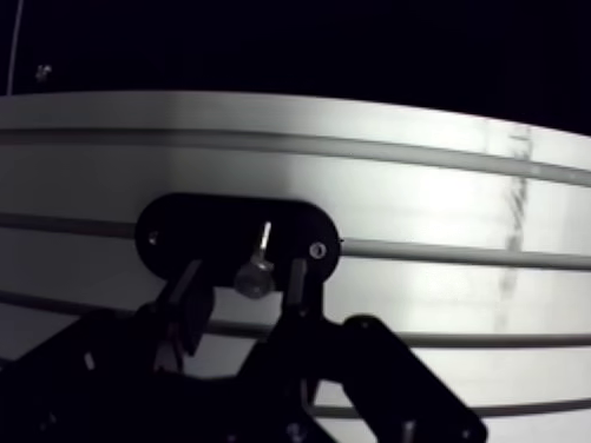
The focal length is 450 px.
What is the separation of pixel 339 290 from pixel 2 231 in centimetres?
20.5

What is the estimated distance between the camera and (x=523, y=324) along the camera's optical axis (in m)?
0.232

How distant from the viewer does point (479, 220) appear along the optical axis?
22.3cm

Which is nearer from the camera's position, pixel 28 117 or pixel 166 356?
pixel 166 356

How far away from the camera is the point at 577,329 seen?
23.2cm

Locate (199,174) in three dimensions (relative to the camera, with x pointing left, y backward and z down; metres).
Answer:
(0.048, -0.224, -0.024)

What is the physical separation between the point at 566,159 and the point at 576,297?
0.083 metres

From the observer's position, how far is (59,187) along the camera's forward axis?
8.99 inches

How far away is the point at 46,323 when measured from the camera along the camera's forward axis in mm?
244

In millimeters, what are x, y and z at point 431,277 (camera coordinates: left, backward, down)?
(-71, -229, 29)

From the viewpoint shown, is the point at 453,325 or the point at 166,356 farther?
the point at 453,325

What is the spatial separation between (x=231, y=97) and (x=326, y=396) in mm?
170

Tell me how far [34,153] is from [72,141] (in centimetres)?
2.5

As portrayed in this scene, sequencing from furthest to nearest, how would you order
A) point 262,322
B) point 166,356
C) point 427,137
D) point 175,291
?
point 262,322 > point 427,137 > point 175,291 > point 166,356

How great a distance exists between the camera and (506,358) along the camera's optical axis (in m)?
0.237

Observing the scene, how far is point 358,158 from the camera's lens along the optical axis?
221mm

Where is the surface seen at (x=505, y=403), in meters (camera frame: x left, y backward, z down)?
(-0.129, -0.243, 0.114)

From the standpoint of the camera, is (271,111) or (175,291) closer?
(175,291)

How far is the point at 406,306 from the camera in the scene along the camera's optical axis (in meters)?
0.232

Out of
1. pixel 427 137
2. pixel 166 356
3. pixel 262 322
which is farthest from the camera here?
pixel 262 322

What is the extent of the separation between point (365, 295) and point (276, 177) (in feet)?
0.249

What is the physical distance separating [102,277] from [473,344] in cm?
21.5

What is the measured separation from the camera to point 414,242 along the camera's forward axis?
0.226 m
